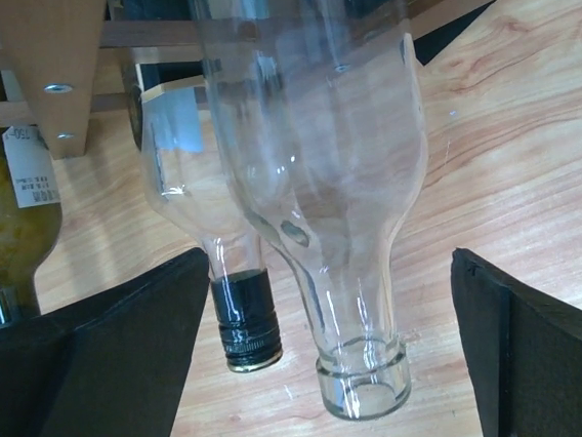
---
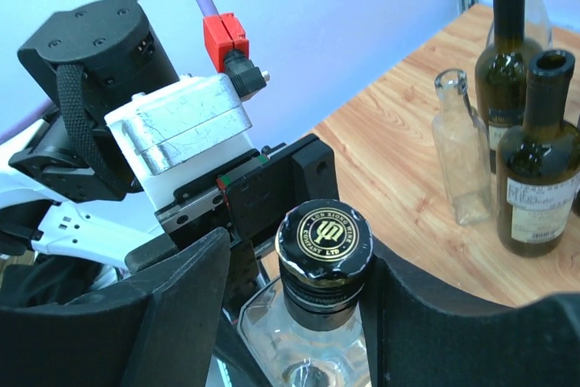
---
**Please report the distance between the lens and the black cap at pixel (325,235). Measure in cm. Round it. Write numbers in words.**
eleven centimetres

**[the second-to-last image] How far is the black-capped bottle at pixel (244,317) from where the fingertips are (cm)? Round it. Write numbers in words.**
nine centimetres

